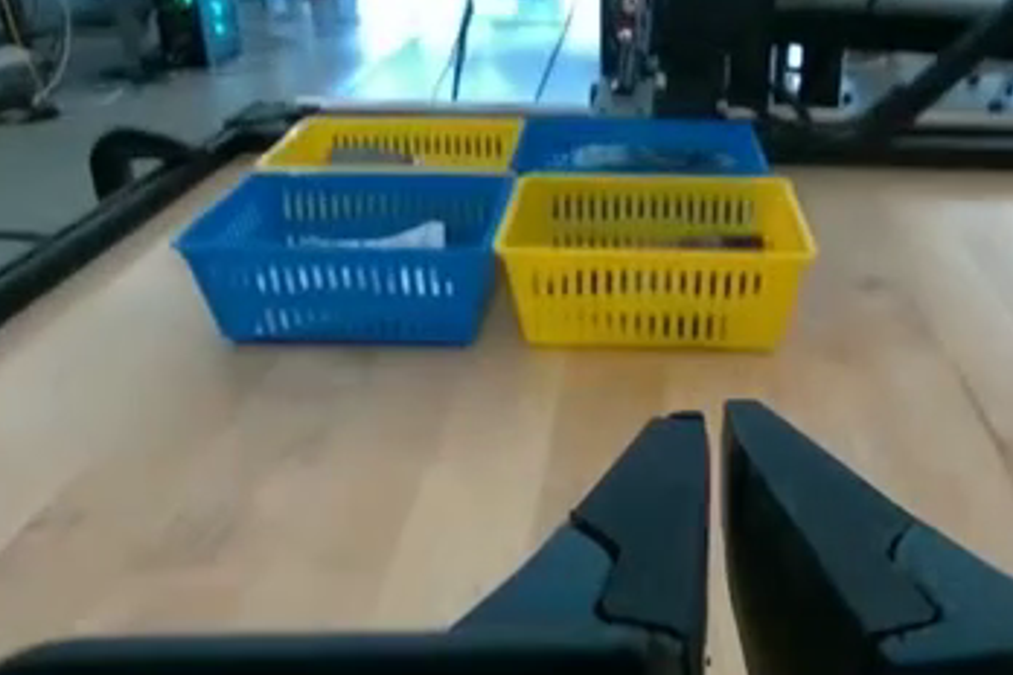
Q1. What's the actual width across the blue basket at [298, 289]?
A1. About 148 mm

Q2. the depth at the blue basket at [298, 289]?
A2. About 457 mm

